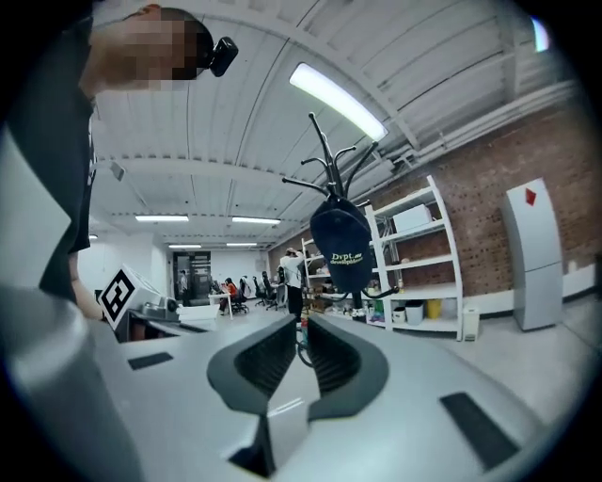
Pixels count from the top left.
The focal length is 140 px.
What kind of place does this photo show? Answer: An indoor workshop or office
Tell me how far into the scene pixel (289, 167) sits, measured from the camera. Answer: 2.27 metres
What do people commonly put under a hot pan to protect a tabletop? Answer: A trivet
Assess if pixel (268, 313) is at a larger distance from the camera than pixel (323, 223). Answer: yes
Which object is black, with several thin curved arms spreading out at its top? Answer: It is a coat rack.
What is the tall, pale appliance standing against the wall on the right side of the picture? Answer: A refrigerator
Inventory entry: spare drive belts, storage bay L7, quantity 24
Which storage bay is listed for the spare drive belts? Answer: The spare drive belts are listed in storage bay L7.
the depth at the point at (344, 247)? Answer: 0.35 metres
